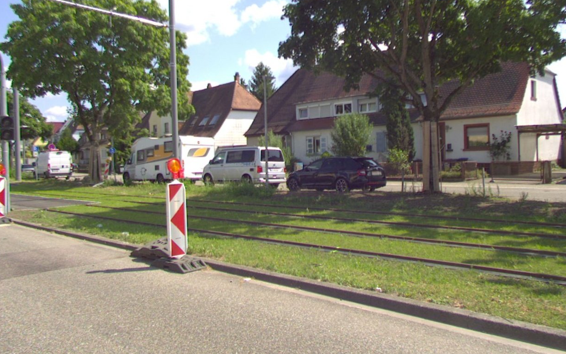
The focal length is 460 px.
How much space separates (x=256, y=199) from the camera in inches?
681

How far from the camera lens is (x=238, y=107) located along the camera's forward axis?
4791cm

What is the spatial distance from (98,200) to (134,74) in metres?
9.67

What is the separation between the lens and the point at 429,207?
12972 mm

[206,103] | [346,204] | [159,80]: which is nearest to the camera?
[346,204]

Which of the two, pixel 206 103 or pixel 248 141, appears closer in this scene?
pixel 248 141

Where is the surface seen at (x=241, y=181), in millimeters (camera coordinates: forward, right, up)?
(19217, -1735, -158)

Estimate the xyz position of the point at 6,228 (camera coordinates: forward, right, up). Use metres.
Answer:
(11.71, -6.97, -1.26)

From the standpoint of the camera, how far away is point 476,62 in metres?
17.3

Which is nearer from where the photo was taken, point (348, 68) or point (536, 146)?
point (348, 68)

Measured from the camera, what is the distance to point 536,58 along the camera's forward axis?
16.8 metres

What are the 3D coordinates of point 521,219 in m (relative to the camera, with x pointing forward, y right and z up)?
(10.72, 5.54, -0.96)

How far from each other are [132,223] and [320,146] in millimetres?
24509

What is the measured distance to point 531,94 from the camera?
27638 millimetres

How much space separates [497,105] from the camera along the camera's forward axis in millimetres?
26529

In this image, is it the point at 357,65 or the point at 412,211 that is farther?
the point at 357,65

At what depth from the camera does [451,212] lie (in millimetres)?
12201

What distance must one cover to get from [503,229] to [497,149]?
1862 centimetres

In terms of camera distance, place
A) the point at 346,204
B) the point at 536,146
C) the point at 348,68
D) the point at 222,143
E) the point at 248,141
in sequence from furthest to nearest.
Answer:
the point at 222,143, the point at 248,141, the point at 536,146, the point at 348,68, the point at 346,204

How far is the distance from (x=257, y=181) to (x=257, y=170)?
0.48 meters

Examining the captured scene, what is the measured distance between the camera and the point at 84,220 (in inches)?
536

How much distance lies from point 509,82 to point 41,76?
2812 centimetres

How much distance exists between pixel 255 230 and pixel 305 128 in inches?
1063
